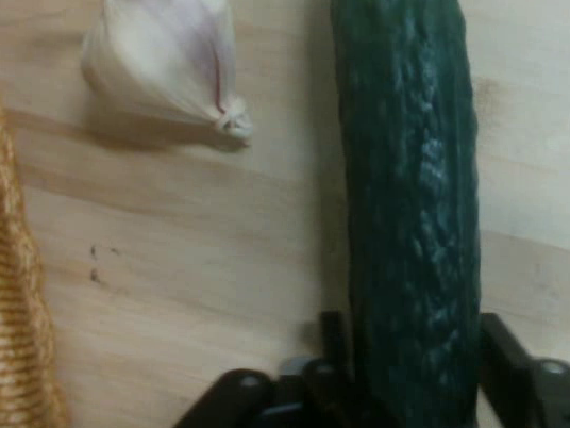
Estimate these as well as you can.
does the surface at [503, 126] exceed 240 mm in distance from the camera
no
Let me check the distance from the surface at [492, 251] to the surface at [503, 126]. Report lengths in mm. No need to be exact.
approx. 37 mm
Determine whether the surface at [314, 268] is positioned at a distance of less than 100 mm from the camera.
no
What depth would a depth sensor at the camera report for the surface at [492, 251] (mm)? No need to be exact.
approx. 189 mm
